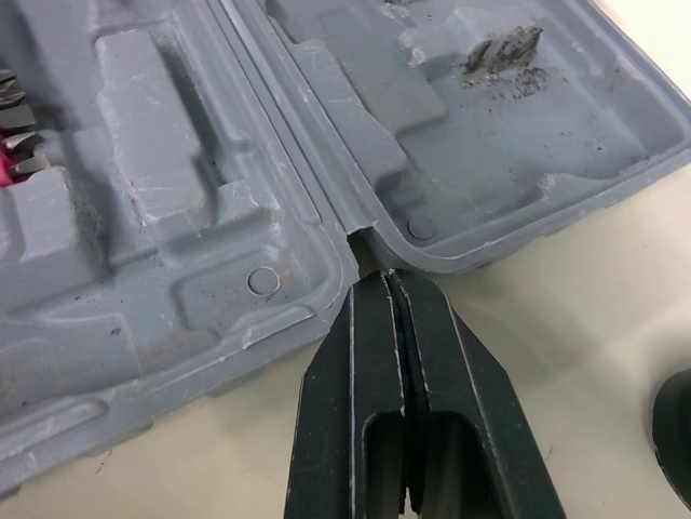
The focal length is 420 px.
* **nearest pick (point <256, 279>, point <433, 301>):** point <433, 301>
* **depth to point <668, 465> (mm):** 111
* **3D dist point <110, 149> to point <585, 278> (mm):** 148
